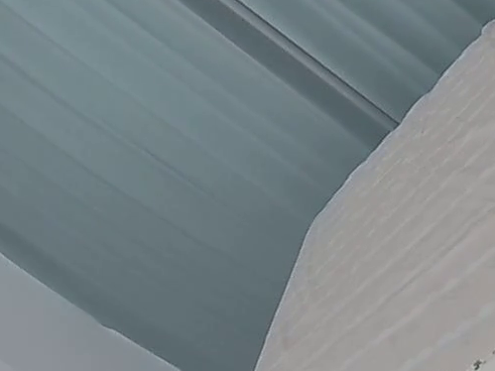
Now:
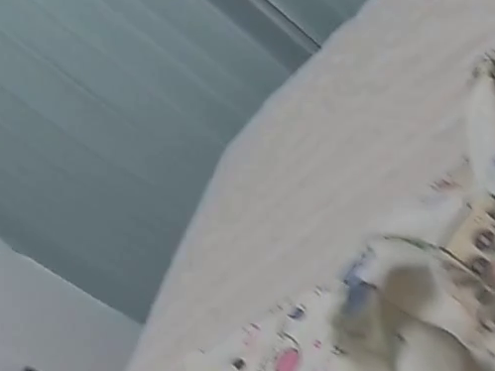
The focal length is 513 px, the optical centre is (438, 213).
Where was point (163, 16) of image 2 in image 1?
[240, 99]
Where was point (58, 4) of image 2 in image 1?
[137, 92]
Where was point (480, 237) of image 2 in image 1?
out of view
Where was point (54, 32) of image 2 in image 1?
[135, 118]
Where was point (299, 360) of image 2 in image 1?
out of view
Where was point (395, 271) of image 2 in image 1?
out of view
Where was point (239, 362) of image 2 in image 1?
out of view
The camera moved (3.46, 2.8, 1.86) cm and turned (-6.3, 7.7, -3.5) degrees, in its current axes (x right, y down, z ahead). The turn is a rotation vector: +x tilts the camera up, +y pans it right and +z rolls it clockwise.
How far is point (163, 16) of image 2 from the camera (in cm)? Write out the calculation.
Match in image 1: (240, 99)
Lens distortion: too large to triangulate
Estimated depth ≈ 139.7 cm
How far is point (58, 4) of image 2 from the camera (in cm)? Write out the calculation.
Match in image 1: (137, 92)
Lens distortion: too large to triangulate
Estimated depth ≈ 132.7 cm
